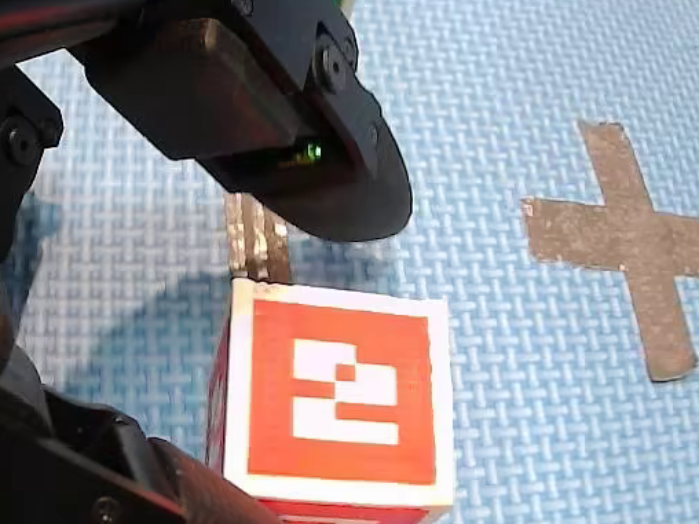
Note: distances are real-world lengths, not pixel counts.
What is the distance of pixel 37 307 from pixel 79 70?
0.192ft

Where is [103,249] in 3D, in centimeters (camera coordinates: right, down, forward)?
(-4.5, -0.2, 16.8)

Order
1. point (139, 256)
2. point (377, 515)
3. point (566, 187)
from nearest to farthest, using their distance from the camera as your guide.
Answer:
1. point (377, 515)
2. point (139, 256)
3. point (566, 187)

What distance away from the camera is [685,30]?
0.254 m

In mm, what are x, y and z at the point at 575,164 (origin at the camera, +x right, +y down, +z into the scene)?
(53, -23, 209)

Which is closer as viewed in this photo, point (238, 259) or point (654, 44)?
point (238, 259)

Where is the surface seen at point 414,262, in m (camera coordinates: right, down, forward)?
(0.013, 0.000, 0.183)

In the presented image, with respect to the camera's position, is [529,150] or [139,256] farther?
[529,150]

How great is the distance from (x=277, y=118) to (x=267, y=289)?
0.029 meters

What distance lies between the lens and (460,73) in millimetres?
216

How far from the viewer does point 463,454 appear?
163 millimetres

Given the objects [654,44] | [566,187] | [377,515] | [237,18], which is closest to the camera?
[237,18]

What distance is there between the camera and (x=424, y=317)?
0.139 meters

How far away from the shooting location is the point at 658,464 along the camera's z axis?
0.563 feet

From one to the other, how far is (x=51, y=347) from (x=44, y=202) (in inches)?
1.23

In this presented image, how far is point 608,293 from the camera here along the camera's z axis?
19.1cm

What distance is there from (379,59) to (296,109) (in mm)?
96

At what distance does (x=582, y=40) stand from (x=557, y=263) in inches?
3.03

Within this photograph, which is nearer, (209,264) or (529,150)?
(209,264)

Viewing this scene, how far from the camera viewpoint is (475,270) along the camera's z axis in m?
0.185

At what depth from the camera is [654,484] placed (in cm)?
16.9

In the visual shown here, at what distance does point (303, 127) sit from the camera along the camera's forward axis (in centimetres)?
12.4

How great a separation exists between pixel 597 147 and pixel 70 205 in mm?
122
